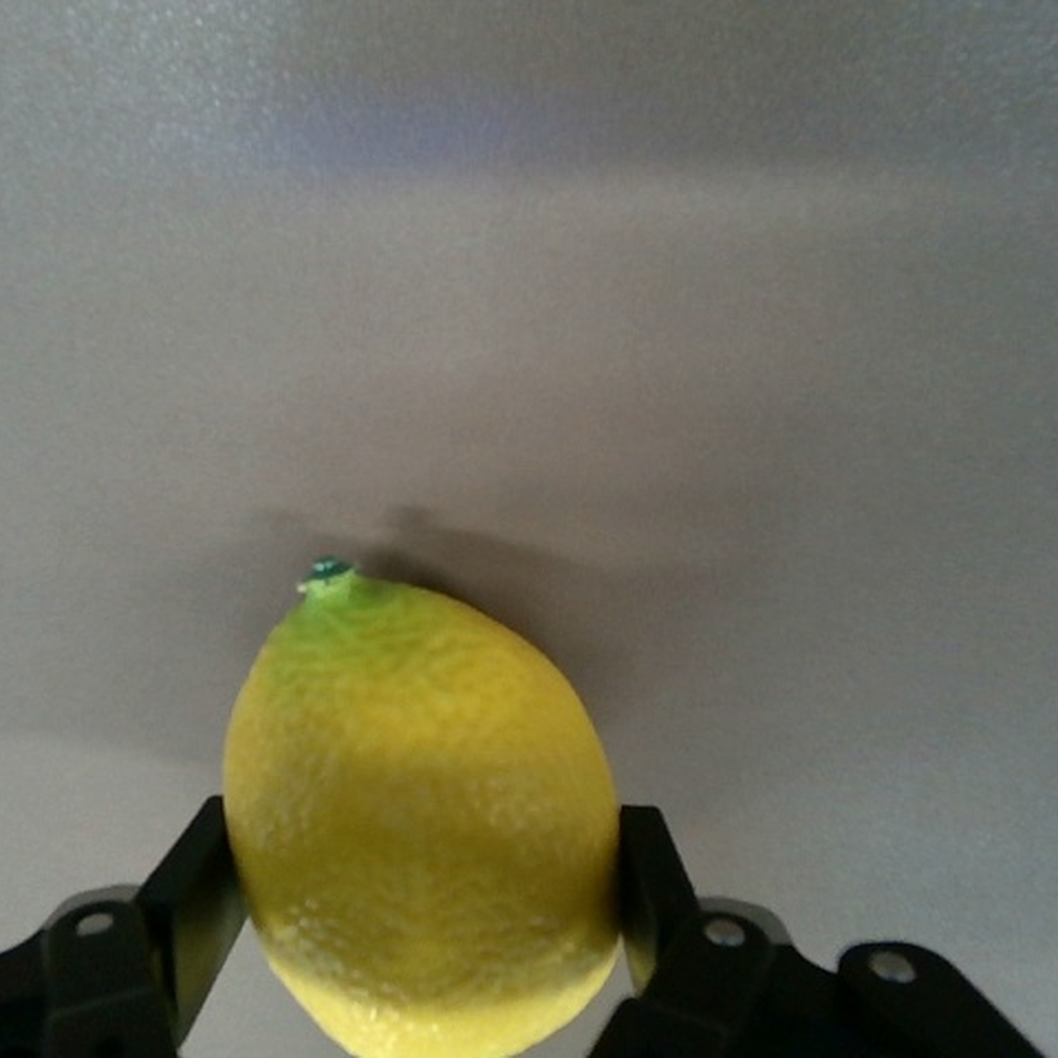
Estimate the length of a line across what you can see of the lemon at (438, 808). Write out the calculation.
Physical span ≈ 6.2 cm
Edges: (225, 808), (616, 808)
Apparent span = 616 - 225 = 391 px
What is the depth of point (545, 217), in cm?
12.1
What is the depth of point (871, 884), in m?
0.18
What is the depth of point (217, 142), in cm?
11.9
